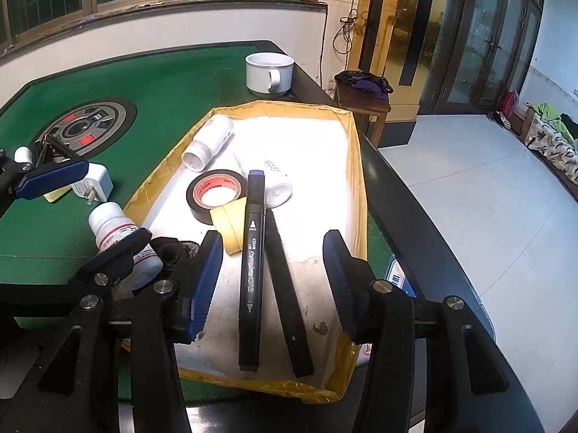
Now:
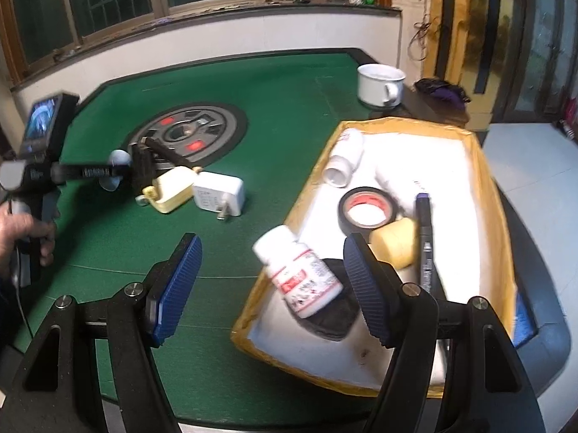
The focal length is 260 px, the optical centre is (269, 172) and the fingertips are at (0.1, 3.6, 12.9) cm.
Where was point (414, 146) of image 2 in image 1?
[283, 128]
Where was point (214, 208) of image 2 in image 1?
[83, 194]
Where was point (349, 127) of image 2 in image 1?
[217, 113]
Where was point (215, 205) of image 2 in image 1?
[84, 191]
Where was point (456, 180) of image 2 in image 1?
[331, 160]
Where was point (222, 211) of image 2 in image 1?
[89, 197]
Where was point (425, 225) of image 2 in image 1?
[254, 203]
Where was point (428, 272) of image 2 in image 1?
[252, 252]
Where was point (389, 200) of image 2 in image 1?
[240, 181]
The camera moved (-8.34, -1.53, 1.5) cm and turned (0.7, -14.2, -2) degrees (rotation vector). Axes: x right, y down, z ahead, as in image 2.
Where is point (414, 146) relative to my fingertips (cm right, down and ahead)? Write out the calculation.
In image 1: (283, 128)
Lens distortion: too large to triangulate
Depth by eye ≈ 28.4 cm
Right of the camera ≈ 18.0 cm
Down from the camera ≈ -3.3 cm
From the fingertips = (right, down, depth) − fingertips = (18.0, -3.3, 28.4) − (0.1, 3.6, 12.9) = (17.9, -6.9, 15.5) cm
Between the fingers? no
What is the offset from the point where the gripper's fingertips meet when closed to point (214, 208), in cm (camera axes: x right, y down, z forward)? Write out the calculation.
In image 1: (83, 194)
Lens distortion: too large to triangulate
Depth by eye ≈ 26.9 cm
Right of the camera = (x − centre x) × depth / focal length = (214 − 269) × 26.9 / 260 = -5.7 cm
Down from the camera = (y − centre y) × depth / focal length = (208 − 172) × 26.9 / 260 = 3.7 cm
From the fingertips = (right, down, depth) − fingertips = (-5.7, 3.7, 26.9) − (0.1, 3.6, 12.9) = (-5.8, 0.1, 14.0) cm
Between the fingers? no
